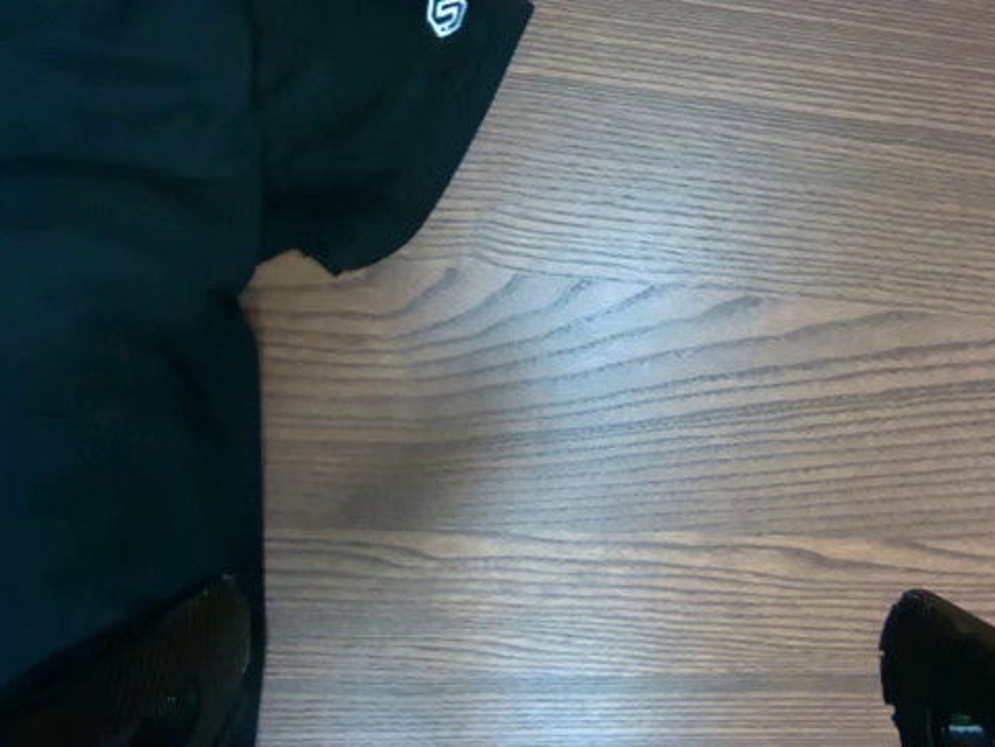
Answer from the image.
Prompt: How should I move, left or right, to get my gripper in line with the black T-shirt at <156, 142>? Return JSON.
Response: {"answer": "left"}

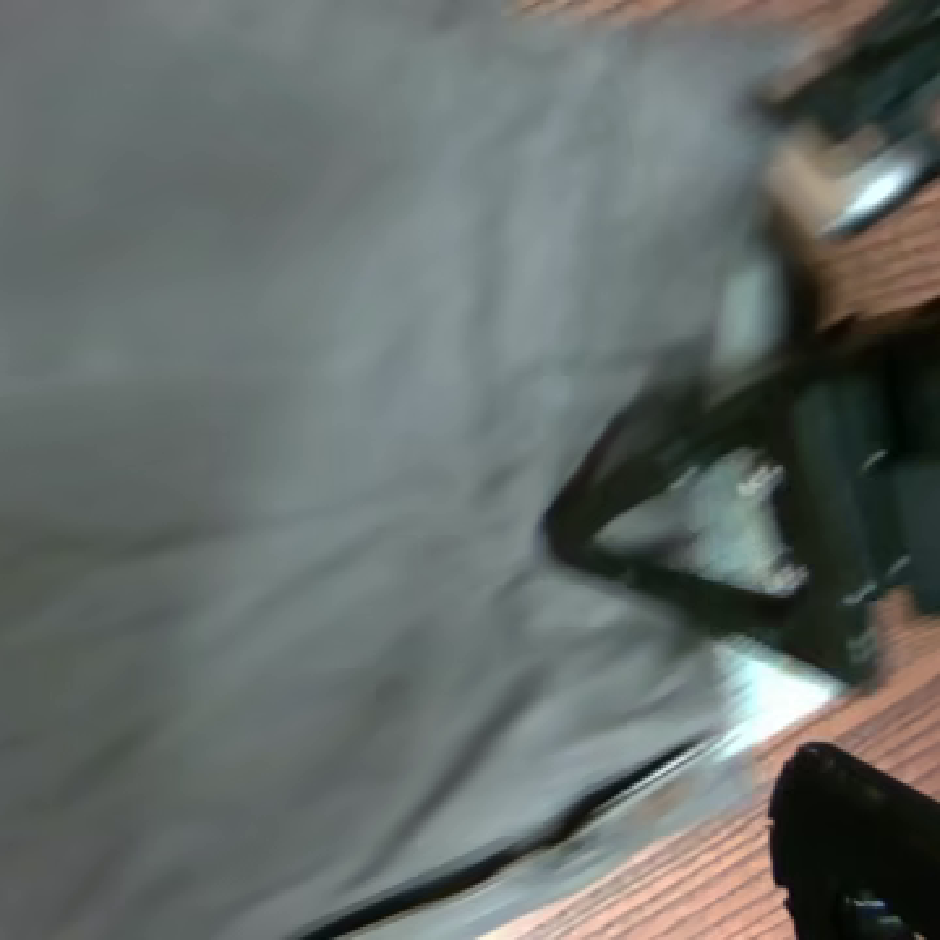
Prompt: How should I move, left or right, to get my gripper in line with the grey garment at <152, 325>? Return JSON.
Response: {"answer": "left"}

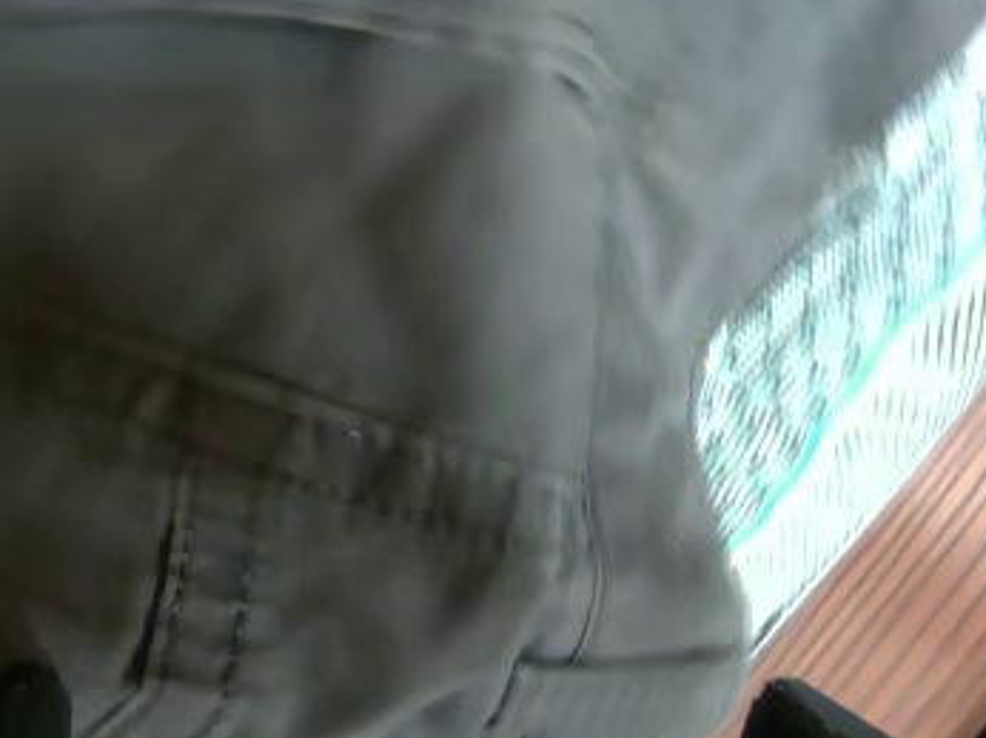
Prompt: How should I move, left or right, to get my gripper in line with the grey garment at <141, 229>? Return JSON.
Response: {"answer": "left"}

